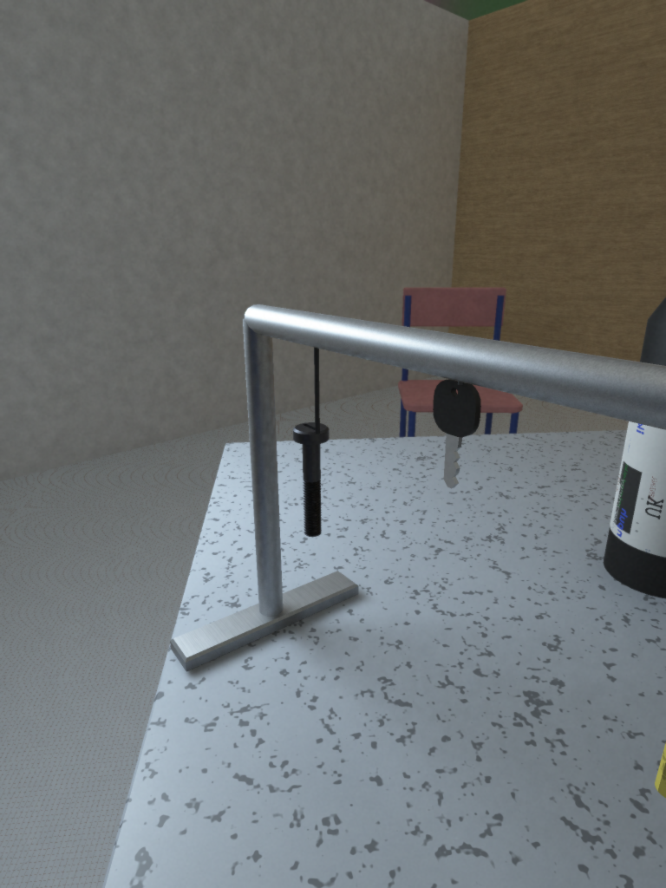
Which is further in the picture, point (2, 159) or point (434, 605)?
point (2, 159)

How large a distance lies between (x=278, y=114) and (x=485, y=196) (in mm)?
1743

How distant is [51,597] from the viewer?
5.553 feet

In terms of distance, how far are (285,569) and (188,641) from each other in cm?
13.4

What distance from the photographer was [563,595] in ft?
1.602

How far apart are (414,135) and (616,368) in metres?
4.168

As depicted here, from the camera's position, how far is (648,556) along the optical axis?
0.480 metres

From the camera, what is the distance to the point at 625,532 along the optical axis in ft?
1.621

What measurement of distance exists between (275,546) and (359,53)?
12.331 feet

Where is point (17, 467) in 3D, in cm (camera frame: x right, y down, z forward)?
(-147.1, 11.1, 257.5)

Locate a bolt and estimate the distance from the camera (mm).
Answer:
[311,473], 355 mm

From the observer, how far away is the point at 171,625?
1.562 metres

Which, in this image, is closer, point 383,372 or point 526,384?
point 526,384

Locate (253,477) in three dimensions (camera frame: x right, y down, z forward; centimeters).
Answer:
(-5.8, 2.5, 40.6)

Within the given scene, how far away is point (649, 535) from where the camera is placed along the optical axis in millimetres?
475

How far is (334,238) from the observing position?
11.528ft

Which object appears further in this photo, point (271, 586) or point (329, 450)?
point (329, 450)

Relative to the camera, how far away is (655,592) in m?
0.485
